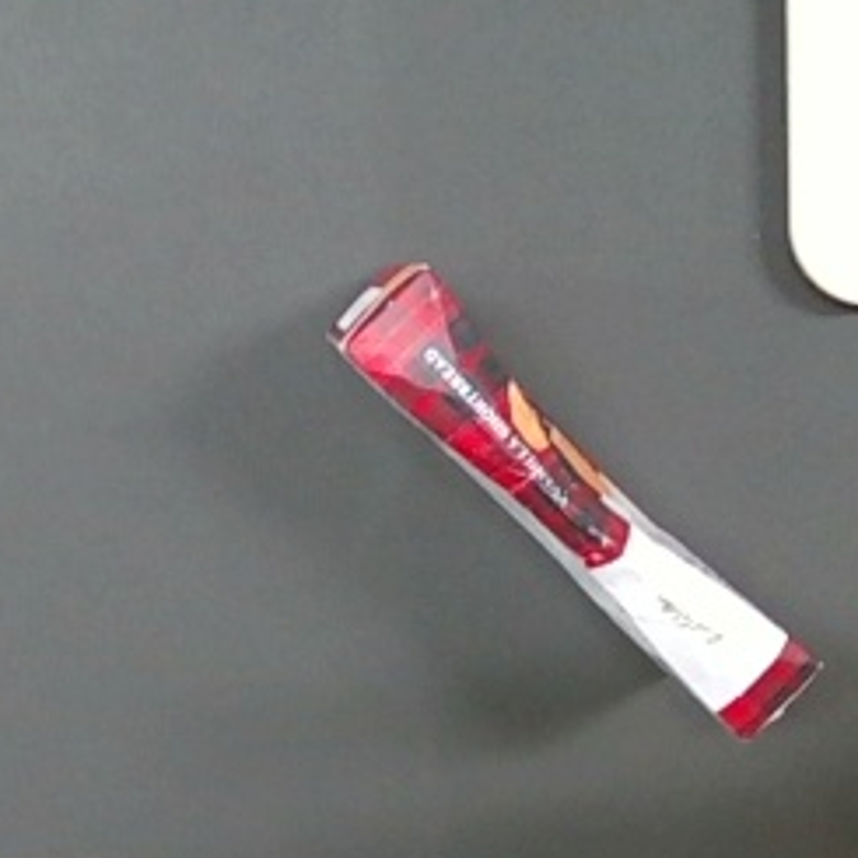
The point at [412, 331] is 0.11 m above the table.
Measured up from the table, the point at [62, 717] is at 0.00 m.
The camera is 0.58 m above the table.
